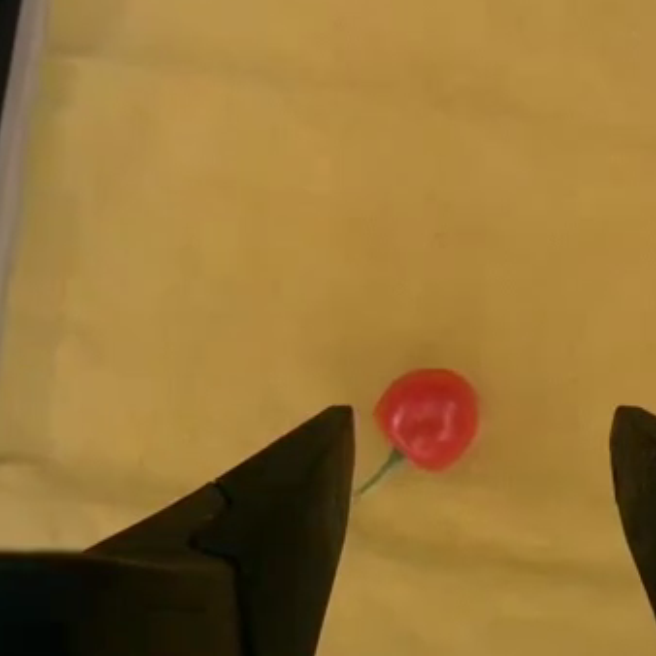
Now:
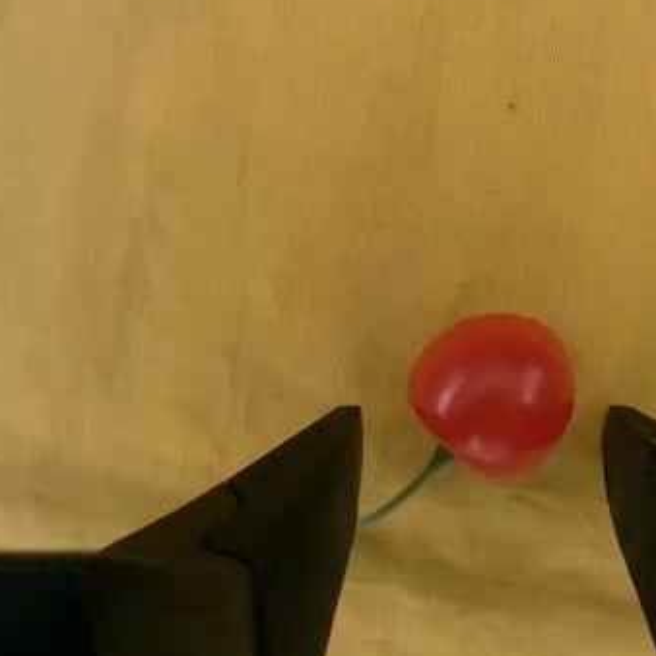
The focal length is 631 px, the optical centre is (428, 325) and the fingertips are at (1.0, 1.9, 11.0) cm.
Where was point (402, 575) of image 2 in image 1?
[371, 542]
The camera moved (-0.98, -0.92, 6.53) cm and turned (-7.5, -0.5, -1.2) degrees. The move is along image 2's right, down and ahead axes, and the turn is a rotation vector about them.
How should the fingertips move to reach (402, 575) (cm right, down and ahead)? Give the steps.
Match in image 1: (371, 542)
Lens distortion: small
Corrected for the turn = (371, 542) rotated by (7.5, 0.5, 1.2) degrees = (375, 452)
Shift in y = 452 - 575 = -123 px
Pixels from centre = 452 - 325 = 127 px
Depth = (focal length × move down - pixels from centre × move ahead) / shift = (631 × (-0.92) - 127 × 6.53) / (-123) = (-580.52 - 829.31) / (-123) = -1409.83 / (-123) = 11.5 cm
Right of the camera = (x - centre x) × depth / focal length = (402 - 428) × 11.5 / 631 = -0.5 cm
Down from the camera = (y - centre y) × depth / focal length = (575 - 325) × 11.5 / 631 = 4.6 cm
From the fingertips = (right, down, depth) - fingertips = (-0.5, 4.6, 11.5) - (1.0, 1.9, 11.0) = (-1.5, 2.7, 0.5) cm
Between the fingers? no
